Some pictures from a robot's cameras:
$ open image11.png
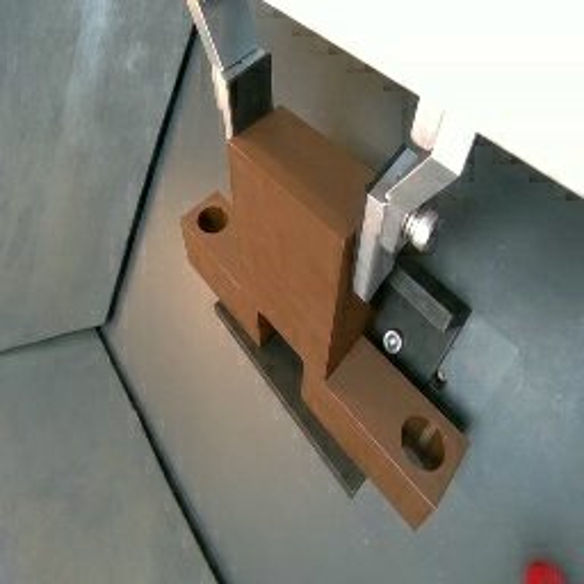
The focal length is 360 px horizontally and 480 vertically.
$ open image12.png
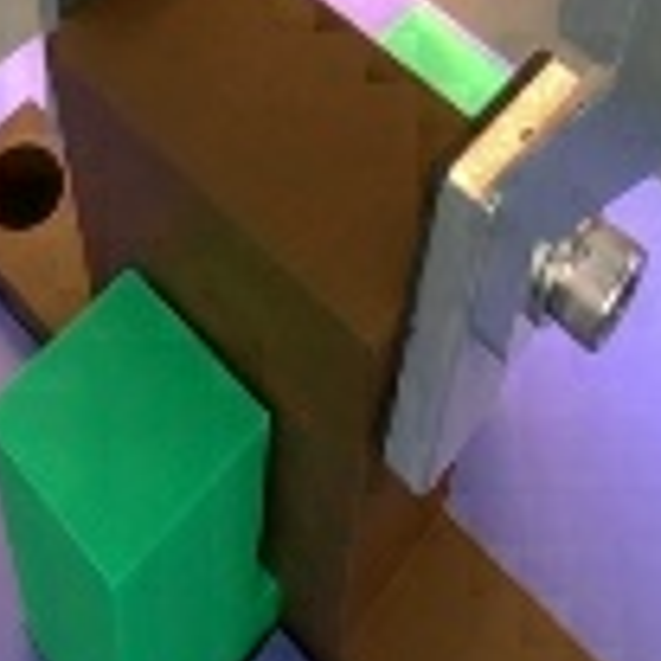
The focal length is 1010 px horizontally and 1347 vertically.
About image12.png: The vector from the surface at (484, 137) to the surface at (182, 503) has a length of 53 mm.
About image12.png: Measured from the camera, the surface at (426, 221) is 131 mm away.
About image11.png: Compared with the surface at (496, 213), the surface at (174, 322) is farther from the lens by 141 mm.
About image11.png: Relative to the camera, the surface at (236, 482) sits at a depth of 272 mm.
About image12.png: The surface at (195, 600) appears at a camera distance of 152 mm.
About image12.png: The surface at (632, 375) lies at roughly 226 mm from the camera.
